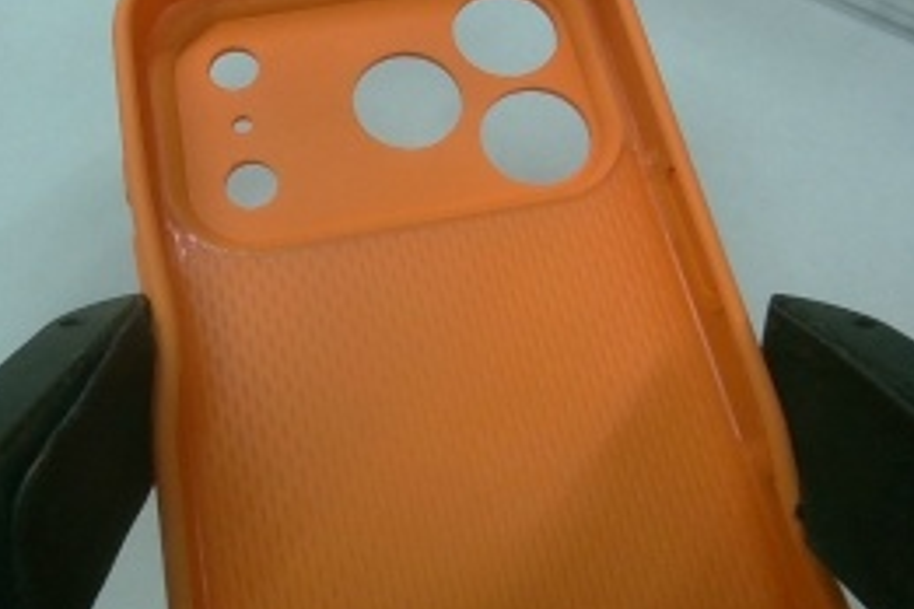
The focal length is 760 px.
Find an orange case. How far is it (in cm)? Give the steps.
Pixel: (478, 474)
Opposite edges: (162, 356), (737, 299)
Span in pixels = √((737 − 162)² + (356 − 299)²) = 578 px
Real span ≈ 6.8 cm
Distance = focal length × real span / span in pixels = 760 × 6.8 / 578 = 8.9 cm
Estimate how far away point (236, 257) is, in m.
0.10
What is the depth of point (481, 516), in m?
0.09
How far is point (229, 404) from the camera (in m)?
0.09
